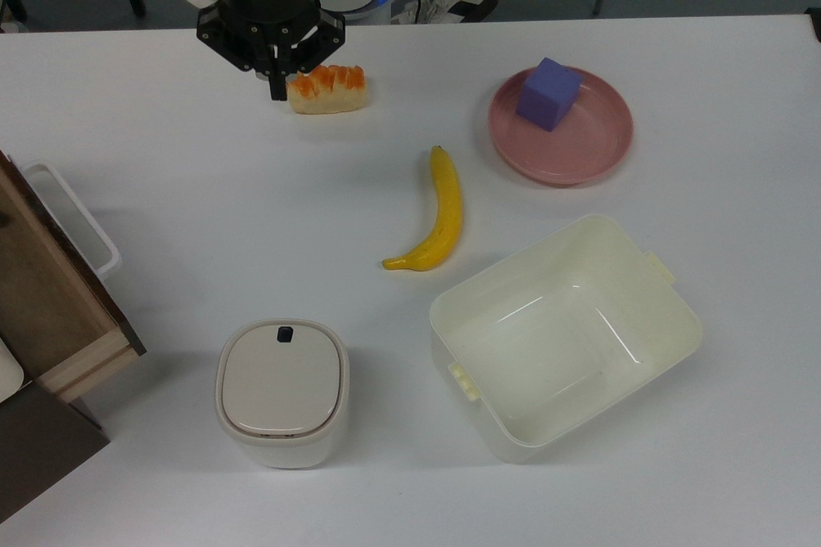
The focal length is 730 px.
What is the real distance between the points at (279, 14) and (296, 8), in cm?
1.6
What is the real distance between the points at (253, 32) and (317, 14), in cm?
5.5
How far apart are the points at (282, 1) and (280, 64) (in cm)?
9.8
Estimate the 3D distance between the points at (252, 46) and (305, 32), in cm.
4.8
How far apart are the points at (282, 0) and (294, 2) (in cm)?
1.1
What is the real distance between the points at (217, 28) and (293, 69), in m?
0.077
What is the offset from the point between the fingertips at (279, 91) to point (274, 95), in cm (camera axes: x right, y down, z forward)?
-0.3, 0.7, -1.3
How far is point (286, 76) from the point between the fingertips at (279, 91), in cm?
3.3
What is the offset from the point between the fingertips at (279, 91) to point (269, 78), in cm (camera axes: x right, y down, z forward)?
-0.4, -0.3, -3.4
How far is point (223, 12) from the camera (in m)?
0.599
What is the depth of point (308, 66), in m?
0.657
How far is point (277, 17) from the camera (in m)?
0.571
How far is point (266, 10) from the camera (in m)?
0.562
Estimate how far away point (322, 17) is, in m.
0.615
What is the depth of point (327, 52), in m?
0.642
